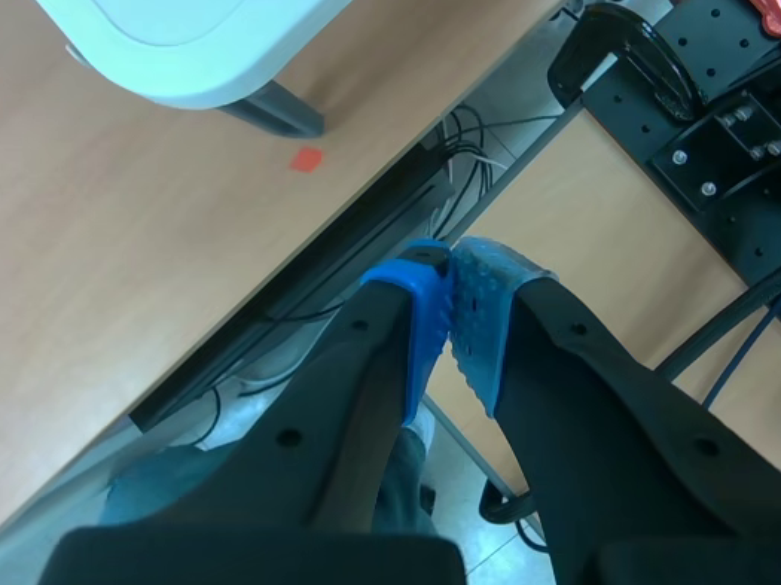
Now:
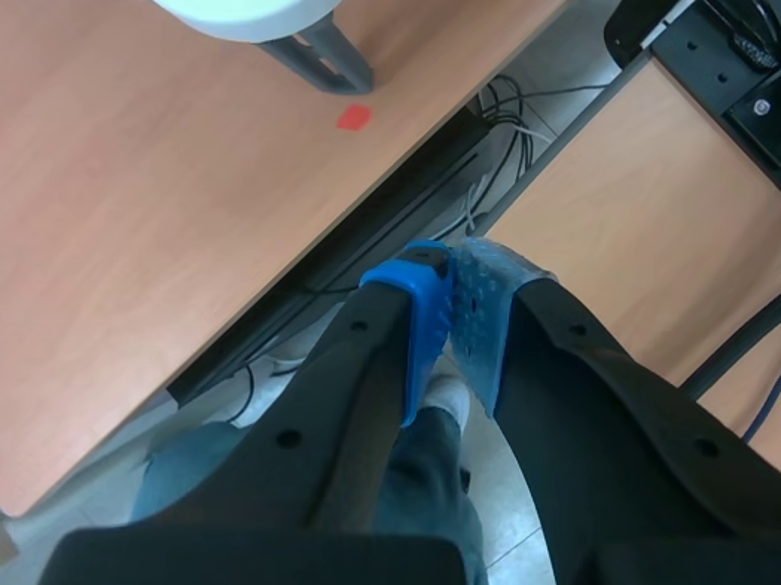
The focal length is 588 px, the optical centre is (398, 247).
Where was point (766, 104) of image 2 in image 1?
[684, 155]
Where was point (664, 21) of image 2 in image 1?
[595, 73]
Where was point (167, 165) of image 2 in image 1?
[127, 202]
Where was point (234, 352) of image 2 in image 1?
[196, 378]
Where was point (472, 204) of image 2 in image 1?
[435, 229]
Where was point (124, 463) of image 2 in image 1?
[85, 489]
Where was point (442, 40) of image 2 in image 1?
[390, 88]
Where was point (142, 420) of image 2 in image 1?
[104, 445]
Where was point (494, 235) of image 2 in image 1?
hidden
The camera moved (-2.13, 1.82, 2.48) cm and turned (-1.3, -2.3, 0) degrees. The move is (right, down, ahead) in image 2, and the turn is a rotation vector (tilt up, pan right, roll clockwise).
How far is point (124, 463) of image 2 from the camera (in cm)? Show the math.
In image 1: (85, 489)
Lens distortion: small
With the camera's turn undone = (85, 489) rotated by (1.3, 2.3, 0) degrees = (117, 469)
Shift in x = 117 − 124 = -7 px, too small to triangulate
Depth ≈ 72.6 cm
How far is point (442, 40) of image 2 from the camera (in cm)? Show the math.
In image 1: (390, 88)
Lens distortion: small
With the camera's turn undone = (390, 88) rotated by (1.3, 2.3, 0) degrees = (414, 74)
Shift in y = 74 − 40 = 34 px
Pixels from centre = 74 − 247 = -173 px
Depth = (focal length × move down − pixels from centre × move ahead) ÷ shift = (588 × 1.82 − (-173) × 2.48) ÷ 34 = (1070.16 − (-429.04)) ÷ 34 = 1499.2 ÷ 34 = 44.1 cm
